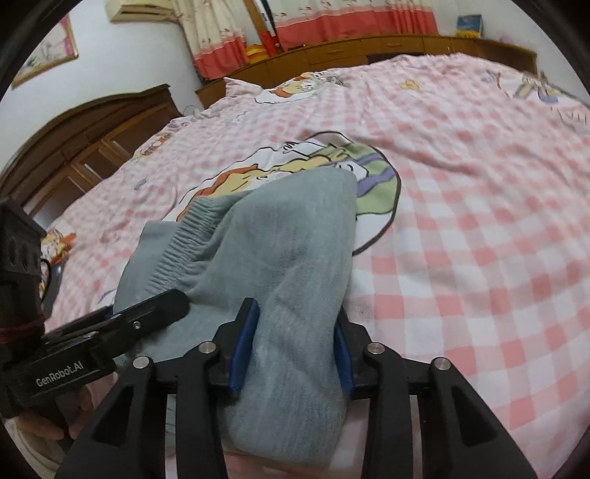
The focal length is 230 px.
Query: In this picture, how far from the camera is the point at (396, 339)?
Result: About 10.2 cm.
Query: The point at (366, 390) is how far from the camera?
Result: It's about 6.2 cm away.
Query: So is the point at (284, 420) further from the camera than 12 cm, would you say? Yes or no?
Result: no
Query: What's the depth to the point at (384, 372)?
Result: It's about 6.1 cm away.
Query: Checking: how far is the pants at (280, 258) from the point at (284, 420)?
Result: Close to 7.4 cm.
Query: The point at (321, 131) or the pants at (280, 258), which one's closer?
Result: Going with the pants at (280, 258).
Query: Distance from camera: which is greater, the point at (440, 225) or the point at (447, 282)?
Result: It's the point at (440, 225).
